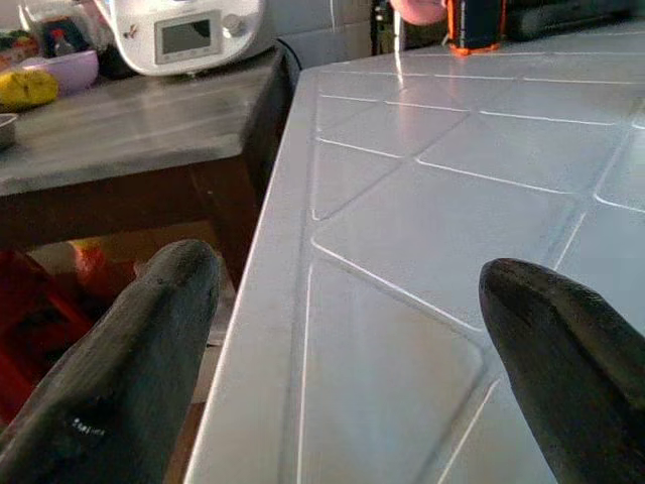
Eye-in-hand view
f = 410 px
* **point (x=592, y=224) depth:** 0.18m
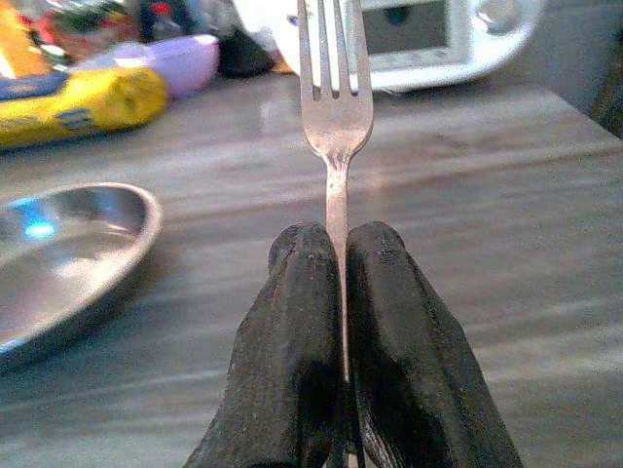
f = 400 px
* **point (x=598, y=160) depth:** 0.27m
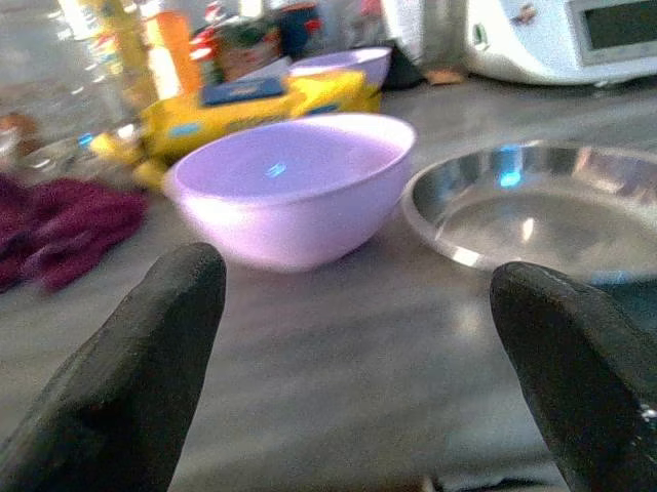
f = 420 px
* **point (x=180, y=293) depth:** 0.07m
